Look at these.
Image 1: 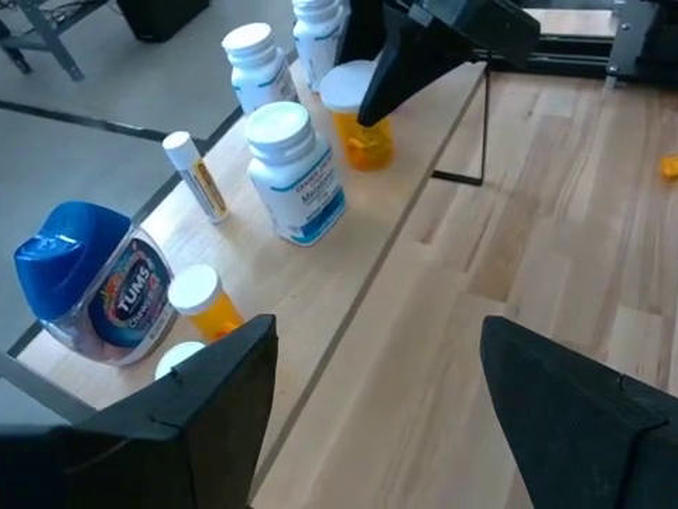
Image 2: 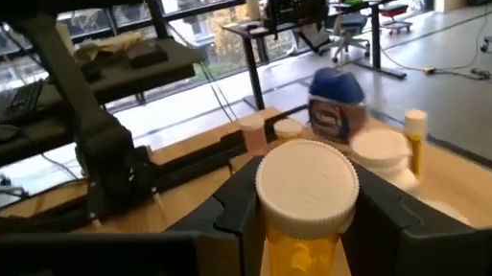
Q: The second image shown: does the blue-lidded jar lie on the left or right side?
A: right
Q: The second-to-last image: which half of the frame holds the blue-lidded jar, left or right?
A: left
